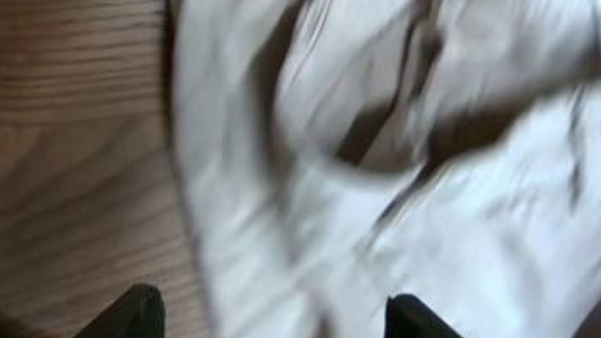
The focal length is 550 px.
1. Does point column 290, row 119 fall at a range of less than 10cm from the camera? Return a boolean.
False
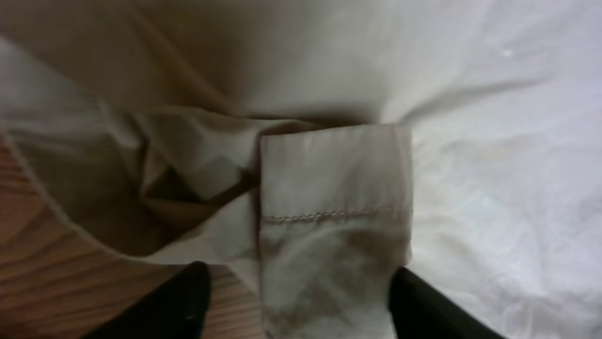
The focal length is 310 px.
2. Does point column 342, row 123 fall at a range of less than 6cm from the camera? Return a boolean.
False
